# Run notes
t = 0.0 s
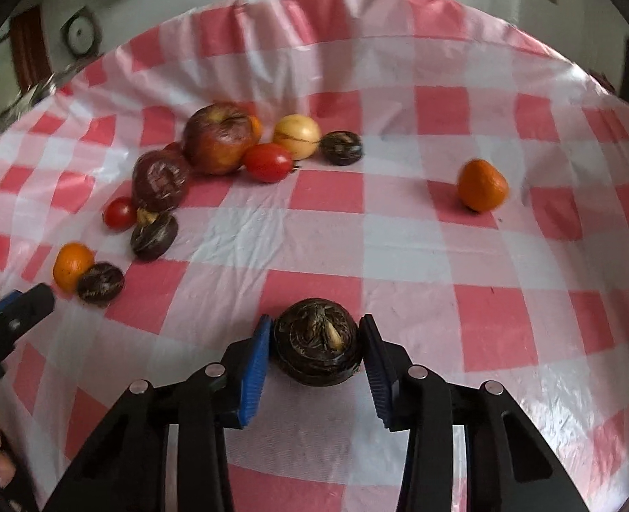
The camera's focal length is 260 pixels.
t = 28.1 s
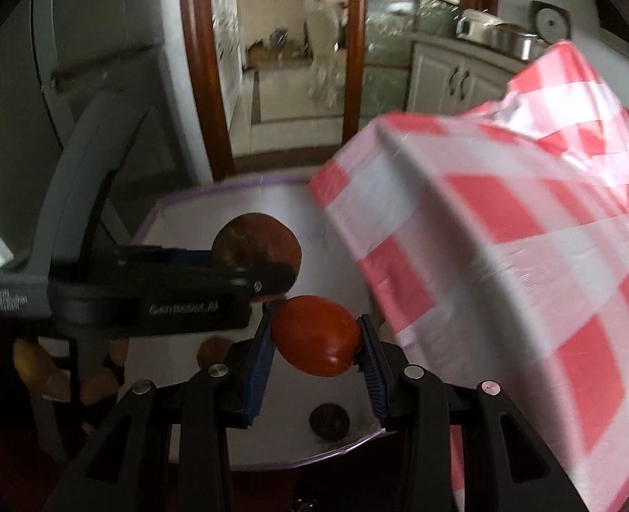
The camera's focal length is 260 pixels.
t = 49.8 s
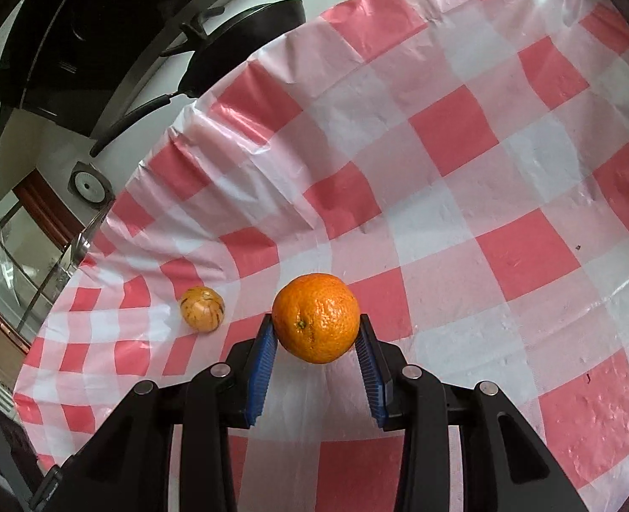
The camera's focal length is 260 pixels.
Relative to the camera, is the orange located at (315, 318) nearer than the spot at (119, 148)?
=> yep
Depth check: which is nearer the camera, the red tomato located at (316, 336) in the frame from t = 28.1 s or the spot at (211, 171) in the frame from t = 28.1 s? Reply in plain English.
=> The red tomato located at (316, 336) in the frame from t = 28.1 s is in front.
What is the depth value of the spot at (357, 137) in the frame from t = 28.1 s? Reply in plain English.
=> About 207 mm from the camera.
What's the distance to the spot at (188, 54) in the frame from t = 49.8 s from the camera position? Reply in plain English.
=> It's 564 mm away.
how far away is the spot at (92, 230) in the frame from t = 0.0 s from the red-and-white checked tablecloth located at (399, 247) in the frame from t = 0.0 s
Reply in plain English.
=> Around 290 mm.
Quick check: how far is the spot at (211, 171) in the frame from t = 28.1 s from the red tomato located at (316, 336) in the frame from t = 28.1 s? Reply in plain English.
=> Just about 1486 mm.
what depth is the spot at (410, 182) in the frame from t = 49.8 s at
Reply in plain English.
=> It's about 193 mm away.
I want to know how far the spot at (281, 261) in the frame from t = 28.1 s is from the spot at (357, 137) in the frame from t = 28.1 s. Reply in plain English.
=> Just about 127 mm.
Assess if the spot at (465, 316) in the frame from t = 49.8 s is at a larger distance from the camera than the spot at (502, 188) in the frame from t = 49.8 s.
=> nope
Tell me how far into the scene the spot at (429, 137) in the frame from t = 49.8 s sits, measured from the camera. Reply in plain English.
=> I'd say 170 mm.
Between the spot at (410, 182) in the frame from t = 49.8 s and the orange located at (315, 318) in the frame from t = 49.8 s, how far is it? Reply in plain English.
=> roughly 147 mm
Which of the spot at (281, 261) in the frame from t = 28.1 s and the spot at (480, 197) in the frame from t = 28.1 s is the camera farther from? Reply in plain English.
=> The spot at (281, 261) in the frame from t = 28.1 s, I'd say.
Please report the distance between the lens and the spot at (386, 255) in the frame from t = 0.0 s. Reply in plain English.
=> Maybe 161 mm.
